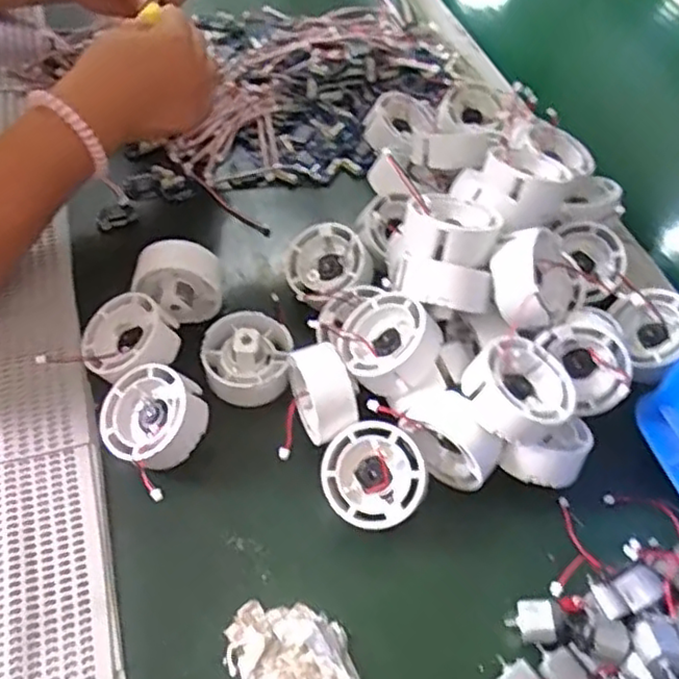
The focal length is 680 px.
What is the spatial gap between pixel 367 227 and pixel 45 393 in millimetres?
232

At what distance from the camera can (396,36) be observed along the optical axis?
64.0 centimetres

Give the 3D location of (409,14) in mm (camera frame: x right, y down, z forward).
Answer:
(69, -320, 665)

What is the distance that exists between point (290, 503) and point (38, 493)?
0.454 ft

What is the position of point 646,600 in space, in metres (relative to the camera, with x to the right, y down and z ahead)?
(0.146, 0.124, 0.321)

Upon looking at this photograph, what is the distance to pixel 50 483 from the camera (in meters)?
0.376

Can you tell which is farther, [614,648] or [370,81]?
[370,81]

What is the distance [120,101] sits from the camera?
458 mm

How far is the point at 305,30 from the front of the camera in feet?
2.050

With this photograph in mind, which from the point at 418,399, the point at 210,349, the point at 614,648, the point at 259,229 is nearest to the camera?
the point at 614,648

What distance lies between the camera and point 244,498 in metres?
0.384

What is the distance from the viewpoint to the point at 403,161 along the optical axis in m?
0.511

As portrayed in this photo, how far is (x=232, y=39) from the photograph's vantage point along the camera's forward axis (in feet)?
2.136

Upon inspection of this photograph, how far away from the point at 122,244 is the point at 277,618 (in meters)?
0.289

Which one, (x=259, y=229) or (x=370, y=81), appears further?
(x=370, y=81)

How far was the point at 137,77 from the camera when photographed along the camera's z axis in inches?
17.76

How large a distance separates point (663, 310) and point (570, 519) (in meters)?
0.146

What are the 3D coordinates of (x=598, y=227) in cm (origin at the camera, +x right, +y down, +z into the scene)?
(17.2, -7.4, 45.1)

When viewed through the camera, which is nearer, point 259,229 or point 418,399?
point 418,399

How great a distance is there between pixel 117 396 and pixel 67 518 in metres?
0.070

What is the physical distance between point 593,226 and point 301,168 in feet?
0.741

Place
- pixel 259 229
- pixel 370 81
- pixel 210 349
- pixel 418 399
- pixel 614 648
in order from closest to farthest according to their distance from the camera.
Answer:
1. pixel 614 648
2. pixel 418 399
3. pixel 210 349
4. pixel 259 229
5. pixel 370 81

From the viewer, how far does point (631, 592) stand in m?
0.326
